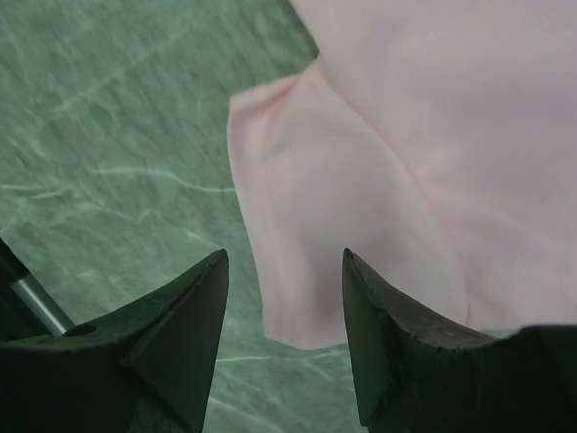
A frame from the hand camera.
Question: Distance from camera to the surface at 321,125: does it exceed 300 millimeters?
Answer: no

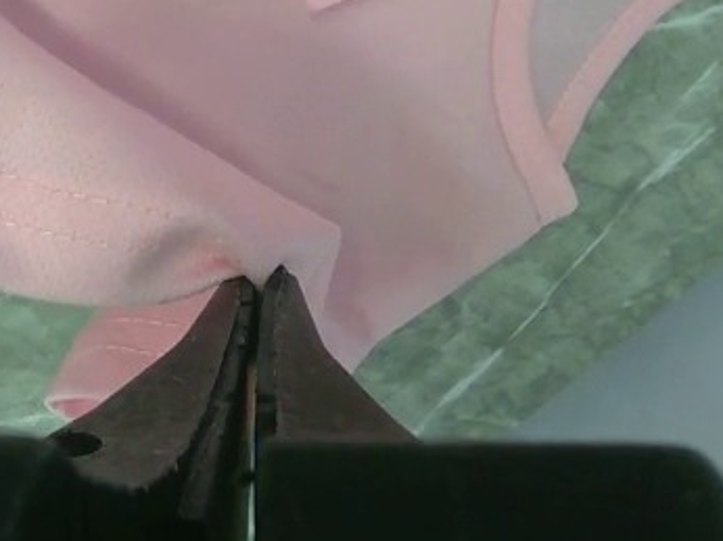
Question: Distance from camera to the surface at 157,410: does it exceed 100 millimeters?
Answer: no

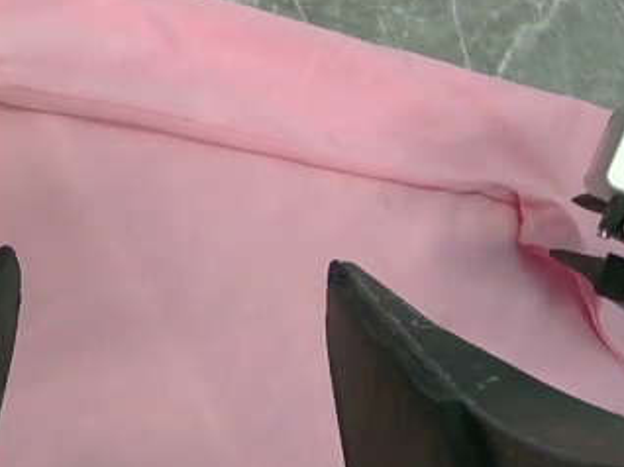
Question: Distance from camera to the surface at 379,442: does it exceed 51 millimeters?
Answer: yes

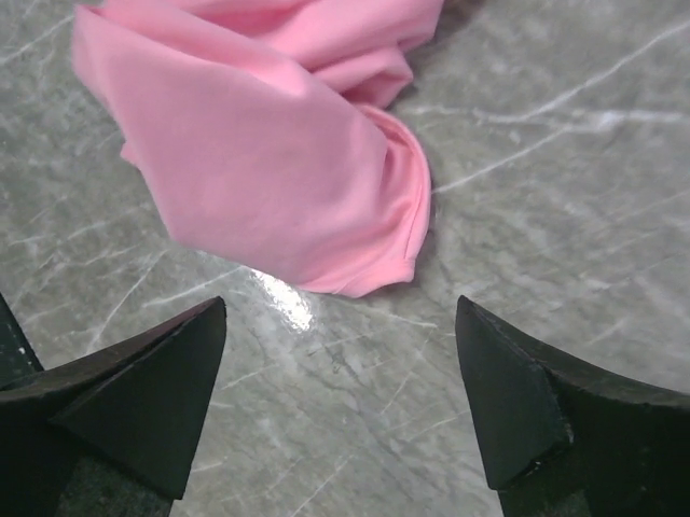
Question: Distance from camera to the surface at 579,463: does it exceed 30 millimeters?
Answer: yes

